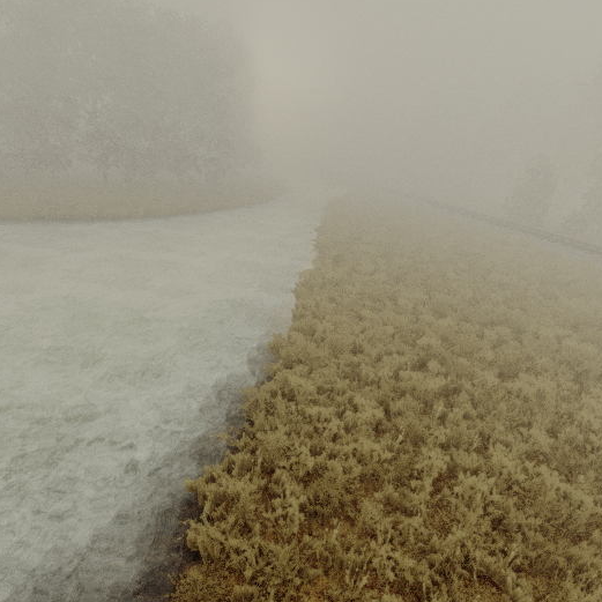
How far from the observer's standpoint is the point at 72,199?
25942 mm

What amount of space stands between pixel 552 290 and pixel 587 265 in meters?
6.44

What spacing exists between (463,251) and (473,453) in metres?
16.5

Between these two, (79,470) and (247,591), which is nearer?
(247,591)

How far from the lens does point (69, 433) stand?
6.79 meters

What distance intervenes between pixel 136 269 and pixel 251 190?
88.5ft

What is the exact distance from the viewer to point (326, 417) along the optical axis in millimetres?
6937

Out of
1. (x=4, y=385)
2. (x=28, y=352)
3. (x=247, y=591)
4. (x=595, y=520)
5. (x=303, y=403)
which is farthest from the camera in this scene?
(x=28, y=352)

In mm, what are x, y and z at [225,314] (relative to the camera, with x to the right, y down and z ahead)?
(-2411, 473, 12007)

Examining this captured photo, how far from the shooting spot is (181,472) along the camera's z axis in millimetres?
5944

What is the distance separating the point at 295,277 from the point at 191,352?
22.7ft

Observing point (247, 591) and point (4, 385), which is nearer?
point (247, 591)

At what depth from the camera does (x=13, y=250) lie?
16.6 m

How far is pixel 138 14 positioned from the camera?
104 ft

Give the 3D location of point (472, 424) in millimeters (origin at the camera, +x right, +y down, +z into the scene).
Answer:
(3359, 2433, 7064)

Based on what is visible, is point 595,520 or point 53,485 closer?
point 595,520

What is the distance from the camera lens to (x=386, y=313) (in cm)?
1152

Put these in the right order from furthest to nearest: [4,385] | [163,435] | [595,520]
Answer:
[4,385] → [163,435] → [595,520]

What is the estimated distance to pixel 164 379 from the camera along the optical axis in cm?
848

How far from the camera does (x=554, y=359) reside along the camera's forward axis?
380 inches

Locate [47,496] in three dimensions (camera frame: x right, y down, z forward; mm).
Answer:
(-3789, 2940, 5518)
